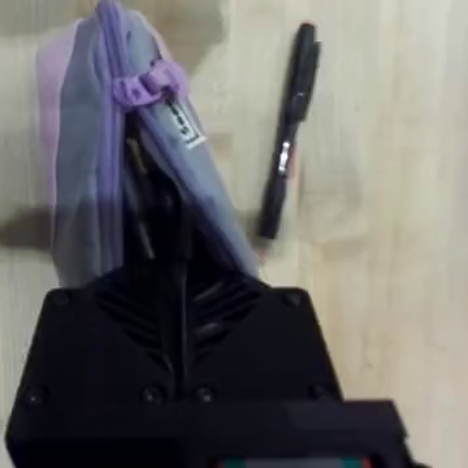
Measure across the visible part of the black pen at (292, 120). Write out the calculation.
Physical size ≈ 12.7 cm
Opposite edges: (269, 241), (311, 25)
Size in the image = √((311 − 269)² + (241 − 25)²) = 220 px
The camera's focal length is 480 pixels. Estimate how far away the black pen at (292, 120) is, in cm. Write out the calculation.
Depth = focal length × physical size ÷ size in the image = 480 × 12.7 ÷ 220 = 27.7 cm
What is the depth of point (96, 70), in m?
0.20
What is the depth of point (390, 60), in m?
0.29
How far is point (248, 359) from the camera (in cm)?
13.7
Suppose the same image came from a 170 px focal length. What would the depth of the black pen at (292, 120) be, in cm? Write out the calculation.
Depth = focal length × physical size ÷ size in the image = 170 × 12.7 ÷ 220 = 9.8 cm
